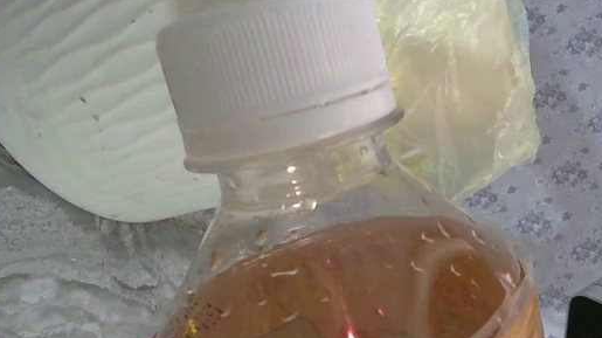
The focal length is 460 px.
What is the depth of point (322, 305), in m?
0.068
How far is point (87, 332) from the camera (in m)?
0.301
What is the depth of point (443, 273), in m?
0.073
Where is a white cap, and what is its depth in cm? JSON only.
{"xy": [272, 63], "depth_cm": 7.3}
